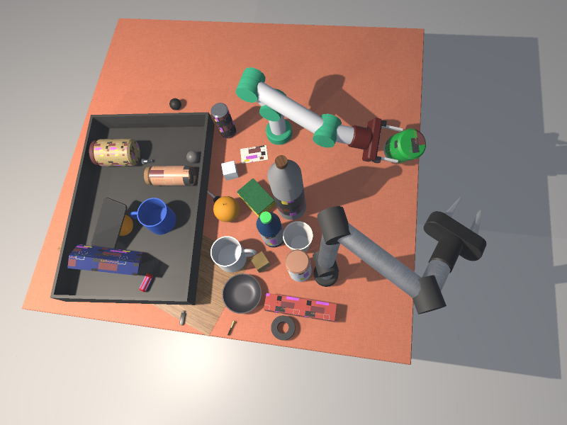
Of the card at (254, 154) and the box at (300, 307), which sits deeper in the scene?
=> The card, I'd say.
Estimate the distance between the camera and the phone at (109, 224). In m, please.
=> Roughly 1.26 m.
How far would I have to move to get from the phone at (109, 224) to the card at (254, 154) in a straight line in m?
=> The distance is about 0.49 m.
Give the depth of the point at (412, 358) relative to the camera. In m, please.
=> 1.74 m, roughly.
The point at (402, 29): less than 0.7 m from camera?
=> no
